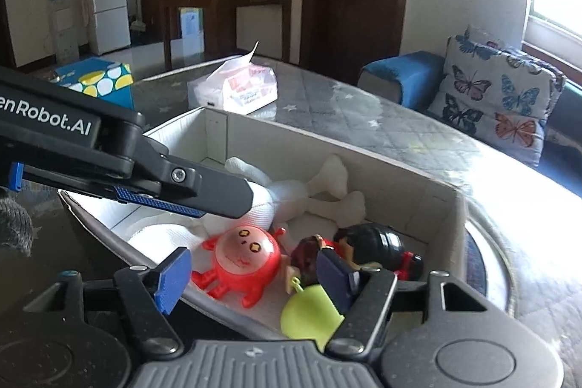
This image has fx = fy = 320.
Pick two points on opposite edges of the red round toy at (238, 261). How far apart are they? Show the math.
Real size ≈ 4.8 cm
Edges: (227, 292), (251, 226)
Size in the image = √((251 - 227)² + (292 - 226)²) = 70 px
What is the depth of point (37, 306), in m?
0.062
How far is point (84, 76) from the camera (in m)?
0.398
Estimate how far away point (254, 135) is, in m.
0.321
